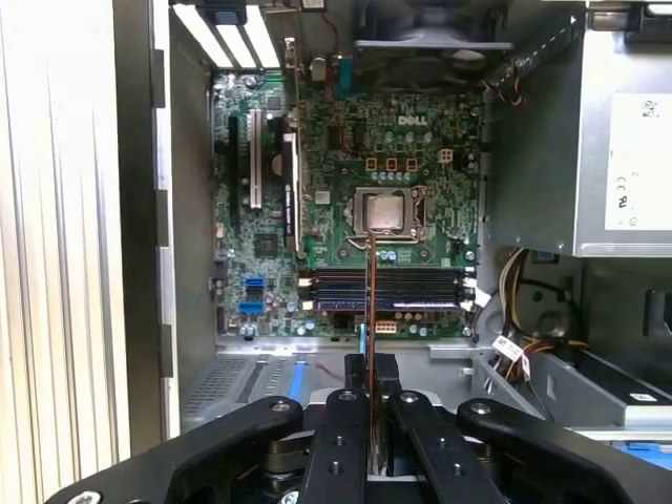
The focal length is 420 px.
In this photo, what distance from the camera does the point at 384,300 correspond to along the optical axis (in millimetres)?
379

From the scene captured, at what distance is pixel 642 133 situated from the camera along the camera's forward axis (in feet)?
0.783

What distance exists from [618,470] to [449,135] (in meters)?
0.339

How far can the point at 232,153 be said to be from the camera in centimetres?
37.4

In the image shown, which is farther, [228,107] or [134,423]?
[228,107]

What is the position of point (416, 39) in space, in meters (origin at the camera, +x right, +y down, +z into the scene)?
(0.046, -0.124, 0.236)

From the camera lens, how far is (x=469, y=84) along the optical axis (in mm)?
303

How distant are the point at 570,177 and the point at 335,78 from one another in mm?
210

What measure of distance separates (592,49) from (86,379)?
1.627 ft

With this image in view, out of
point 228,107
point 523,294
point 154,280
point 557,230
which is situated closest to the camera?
point 154,280

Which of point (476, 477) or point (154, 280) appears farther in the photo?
point (154, 280)

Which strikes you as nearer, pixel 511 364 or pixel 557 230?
pixel 557 230

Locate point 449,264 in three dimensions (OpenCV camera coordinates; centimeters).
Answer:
(10.6, 0.7, 39.0)

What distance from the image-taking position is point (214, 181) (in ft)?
1.252

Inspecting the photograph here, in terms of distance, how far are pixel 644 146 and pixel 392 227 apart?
195mm

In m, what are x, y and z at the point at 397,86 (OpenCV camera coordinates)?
(0.046, -0.129, 0.315)

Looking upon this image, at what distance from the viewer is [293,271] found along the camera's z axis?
0.391 meters

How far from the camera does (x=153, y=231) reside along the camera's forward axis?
23.1 centimetres

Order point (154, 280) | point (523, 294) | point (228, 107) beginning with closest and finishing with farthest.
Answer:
point (154, 280) < point (228, 107) < point (523, 294)

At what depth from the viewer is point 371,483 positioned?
0.277 feet

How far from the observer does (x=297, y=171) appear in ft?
1.026

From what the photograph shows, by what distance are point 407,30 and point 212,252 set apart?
9.72 inches

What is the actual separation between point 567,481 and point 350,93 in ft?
1.149
